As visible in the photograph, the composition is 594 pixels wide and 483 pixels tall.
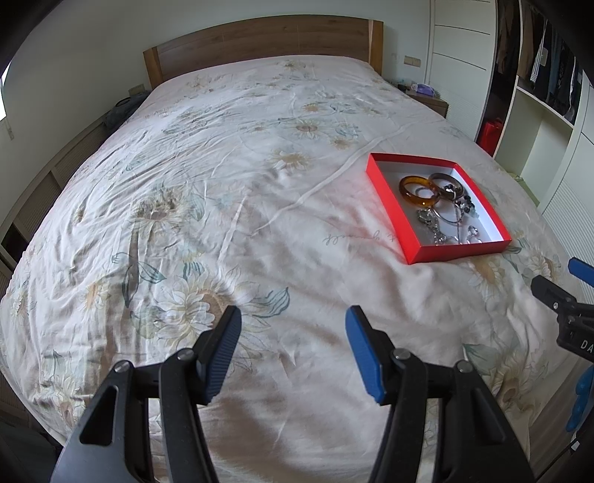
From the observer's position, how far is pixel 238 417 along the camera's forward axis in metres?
0.152

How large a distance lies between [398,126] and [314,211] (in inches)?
17.00

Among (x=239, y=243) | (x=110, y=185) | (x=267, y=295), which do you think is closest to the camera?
(x=267, y=295)

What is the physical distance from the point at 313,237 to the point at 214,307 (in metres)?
0.150

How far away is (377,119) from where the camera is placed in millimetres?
548

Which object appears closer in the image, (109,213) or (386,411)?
(386,411)

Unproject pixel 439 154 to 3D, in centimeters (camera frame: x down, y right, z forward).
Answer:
(-22.3, 33.6, 41.9)

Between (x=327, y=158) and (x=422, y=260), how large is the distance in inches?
10.31

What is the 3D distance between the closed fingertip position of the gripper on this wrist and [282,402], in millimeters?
104

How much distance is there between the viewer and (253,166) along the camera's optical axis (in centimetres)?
40.1

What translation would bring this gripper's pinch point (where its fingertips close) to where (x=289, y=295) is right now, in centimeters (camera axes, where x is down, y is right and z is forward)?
(1.3, -0.5, 10.7)

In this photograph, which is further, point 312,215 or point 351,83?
point 351,83

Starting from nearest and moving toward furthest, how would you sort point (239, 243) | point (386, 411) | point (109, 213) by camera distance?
1. point (386, 411)
2. point (239, 243)
3. point (109, 213)

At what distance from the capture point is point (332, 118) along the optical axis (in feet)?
1.784

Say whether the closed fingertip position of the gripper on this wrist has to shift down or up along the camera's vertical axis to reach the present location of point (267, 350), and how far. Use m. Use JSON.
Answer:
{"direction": "down", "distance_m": 0.058}

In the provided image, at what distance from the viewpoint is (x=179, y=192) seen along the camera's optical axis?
37.2 cm

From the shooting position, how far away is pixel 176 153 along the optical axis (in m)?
0.467

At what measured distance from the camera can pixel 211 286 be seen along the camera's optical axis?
0.805 ft

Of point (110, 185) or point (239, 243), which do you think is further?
point (110, 185)

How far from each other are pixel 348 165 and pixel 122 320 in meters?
0.427

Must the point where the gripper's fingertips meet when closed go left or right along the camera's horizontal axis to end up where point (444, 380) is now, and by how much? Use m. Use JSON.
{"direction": "right", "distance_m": 0.052}

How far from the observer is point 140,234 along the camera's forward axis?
30.1cm

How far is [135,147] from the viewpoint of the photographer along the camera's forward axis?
599mm

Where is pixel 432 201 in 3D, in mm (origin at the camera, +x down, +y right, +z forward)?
(-80, 222, 313)

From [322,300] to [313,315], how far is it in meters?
0.019

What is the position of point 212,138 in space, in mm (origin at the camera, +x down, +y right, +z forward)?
(-281, -205, 494)

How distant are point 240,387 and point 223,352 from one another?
0.122 meters
